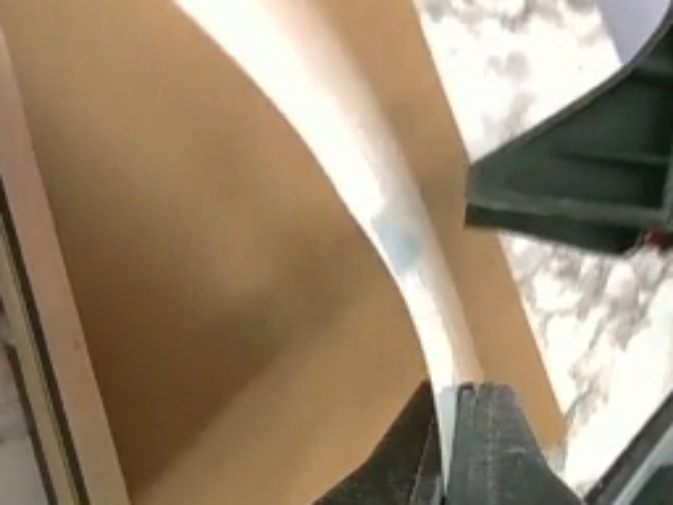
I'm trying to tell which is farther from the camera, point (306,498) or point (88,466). point (306,498)
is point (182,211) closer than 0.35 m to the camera nope
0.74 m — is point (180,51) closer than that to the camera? yep
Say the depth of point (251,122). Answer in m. 0.507
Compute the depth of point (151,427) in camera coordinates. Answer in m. 0.430
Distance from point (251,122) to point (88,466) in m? 0.182
